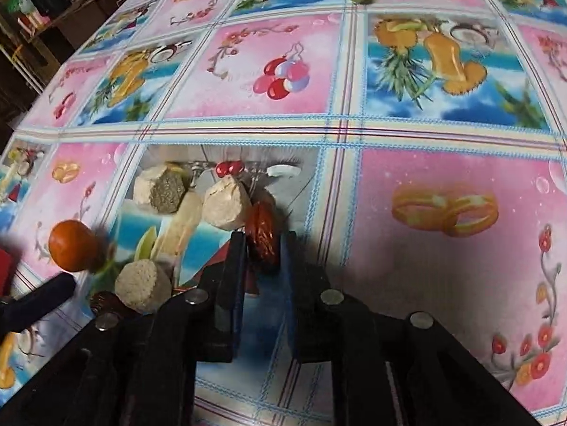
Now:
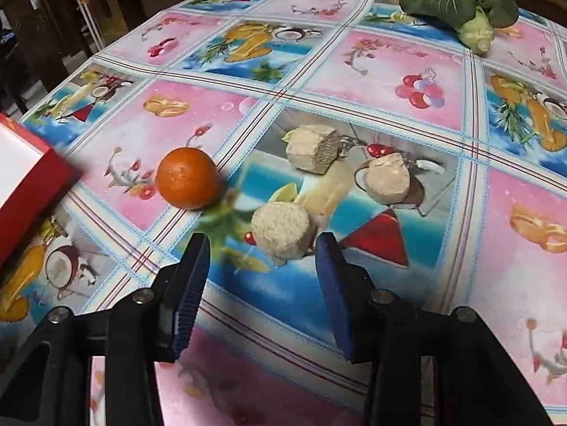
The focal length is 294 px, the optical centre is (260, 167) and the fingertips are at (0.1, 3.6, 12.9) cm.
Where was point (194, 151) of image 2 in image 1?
[68, 223]
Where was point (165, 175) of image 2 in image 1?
[52, 251]
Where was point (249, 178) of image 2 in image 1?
[122, 230]
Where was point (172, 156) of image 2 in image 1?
[53, 234]
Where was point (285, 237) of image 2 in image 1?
[140, 296]
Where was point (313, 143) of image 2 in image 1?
[147, 191]
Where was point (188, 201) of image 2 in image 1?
[73, 268]
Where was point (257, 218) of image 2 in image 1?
[118, 283]
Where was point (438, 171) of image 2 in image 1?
[292, 173]
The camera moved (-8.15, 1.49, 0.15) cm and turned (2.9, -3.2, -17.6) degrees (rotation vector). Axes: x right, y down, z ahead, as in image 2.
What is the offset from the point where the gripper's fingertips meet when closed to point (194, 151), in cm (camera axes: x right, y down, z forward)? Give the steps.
Match in image 1: (68, 223)
Lens distortion: too large to triangulate
Depth by eye ≈ 15.2 cm
Right of the camera = (x − centre x) × depth / focal length = (194 − 260) × 15.2 / 294 = -3.4 cm
Down from the camera = (y − centre y) × depth / focal length = (151 − 167) × 15.2 / 294 = -0.8 cm
From the fingertips = (right, down, depth) − fingertips = (-3.4, -0.8, 15.2) − (0.1, 3.6, 12.9) = (-3.5, -4.4, 2.3) cm
Is that point where the fingertips would close? no
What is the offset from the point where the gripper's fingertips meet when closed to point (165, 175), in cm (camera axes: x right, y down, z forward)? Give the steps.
Match in image 1: (52, 251)
Lens distortion: too large to triangulate
Depth by eye ≈ 14.7 cm
Right of the camera ≈ -4.9 cm
Down from the camera ≈ 0.4 cm
From the fingertips = (right, down, depth) − fingertips = (-4.9, 0.4, 14.7) − (0.1, 3.6, 12.9) = (-5.0, -3.2, 1.8) cm
Is that point where the fingertips would close? no
